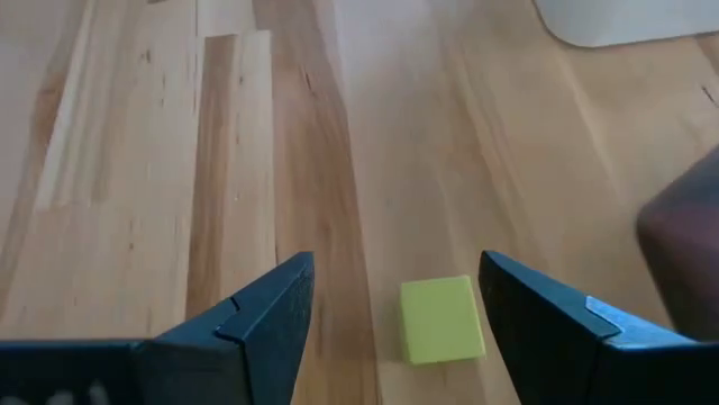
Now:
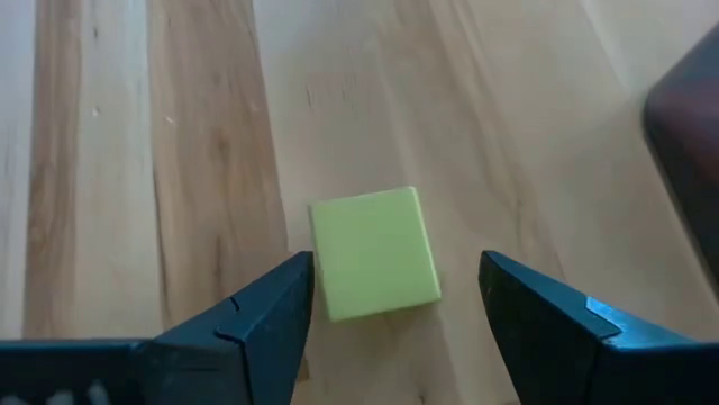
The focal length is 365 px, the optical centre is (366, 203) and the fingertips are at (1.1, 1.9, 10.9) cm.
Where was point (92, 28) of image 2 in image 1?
[235, 136]
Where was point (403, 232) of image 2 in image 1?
[461, 310]
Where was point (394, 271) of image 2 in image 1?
[455, 336]
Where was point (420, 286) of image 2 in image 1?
[471, 346]
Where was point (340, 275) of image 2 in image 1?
[419, 336]
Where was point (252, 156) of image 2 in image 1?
[346, 240]
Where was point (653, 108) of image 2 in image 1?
[644, 223]
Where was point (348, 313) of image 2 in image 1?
[423, 360]
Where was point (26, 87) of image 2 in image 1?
[190, 175]
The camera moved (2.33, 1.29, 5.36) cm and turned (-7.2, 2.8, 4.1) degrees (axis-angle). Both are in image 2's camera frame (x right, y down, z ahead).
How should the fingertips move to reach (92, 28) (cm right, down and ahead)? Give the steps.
Same point in image 1: (235, 136)
Lens distortion: small
Corrected for the turn = (235, 136) rotated by (7.2, -2.8, -4.1) degrees = (204, 96)
Disparity in x = 204 - 92 = 112 px
Pixels from centre = 204 - 366 = -162 px
Depth = (focal length * move right - pixels from centre * move ahead) / disparity = (365 * 2.33 - (-162) * 5.36) / 112 = (850.45 - (-868.32)) / 112 = 1718.77 / 112 = 15.3 cm
Right of the camera = (x - centre x) * depth / focal length = (92 - 366) * 15.3 / 365 = -11.5 cm
Down from the camera = (y - centre y) * depth / focal length = (28 - 203) * 15.3 / 365 = -7.3 cm
Offset = (right, down, depth) - fingertips = (-11.5, -7.3, 15.3) - (1.1, 1.9, 10.9) = (-12.6, -9.2, 4.4) cm
Between the fingers? no
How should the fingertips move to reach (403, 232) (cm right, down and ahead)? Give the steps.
Same point in image 1: (461, 310)
Lens distortion: small
Corrected for the turn = (461, 310) rotated by (7.2, -2.8, -4.1) degrees = (445, 255)
Disparity in x = 445 - 403 = 42 px
Pixels from centre = 445 - 366 = 79 px
Depth = (focal length * move right - pixels from centre * move ahead) / disparity = (365 * 2.33 - 79 * 5.36) / 42 = (850.45 - 423.44) / 42 = 427.01 / 42 = 10.2 cm
Right of the camera = (x - centre x) * depth / focal length = (403 - 366) * 10.2 / 365 = 1.0 cm
Down from the camera = (y - centre y) * depth / focal length = (232 - 203) * 10.2 / 365 = 0.8 cm
Offset = (right, down, depth) - fingertips = (1.0, 0.8, 10.2) - (1.1, 1.9, 10.9) = (-0.1, -1.1, -0.7) cm
Between the fingers? maybe
